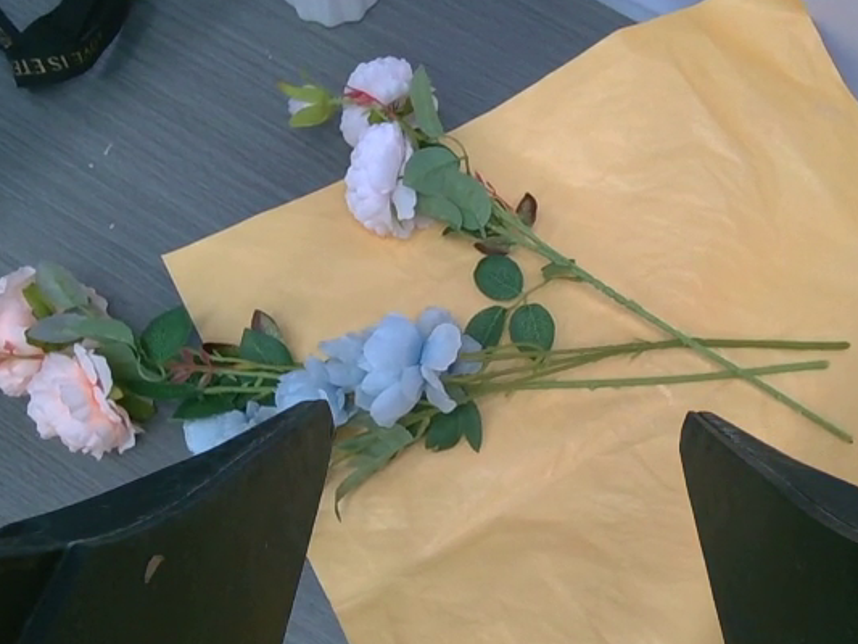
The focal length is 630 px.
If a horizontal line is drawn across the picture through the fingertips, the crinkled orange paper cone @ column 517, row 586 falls below it.
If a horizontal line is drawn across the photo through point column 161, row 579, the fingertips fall above it.
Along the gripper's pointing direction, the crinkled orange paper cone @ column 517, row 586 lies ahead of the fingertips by 2 inches.
